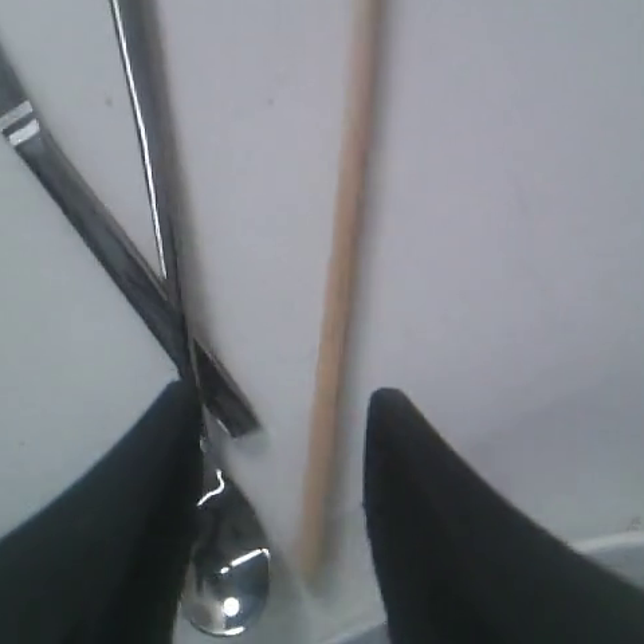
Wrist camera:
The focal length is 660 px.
[request] how much distance between gripper fingers and the wooden chopstick near [342, 267]
A rough figure will do.
[reply] 0.10 m
[request] Figure out whether the steel spoon near [228, 577] lies left or right of the hand.
[reply] left
[request] Align with the steel knife near [70, 201]: left or right?
[reply] left
[request] Quick one: in the hand's frame, is the steel knife near [70, 201] up or down from the tool line, and how far? A rough figure will do.
[reply] up 0.03 m
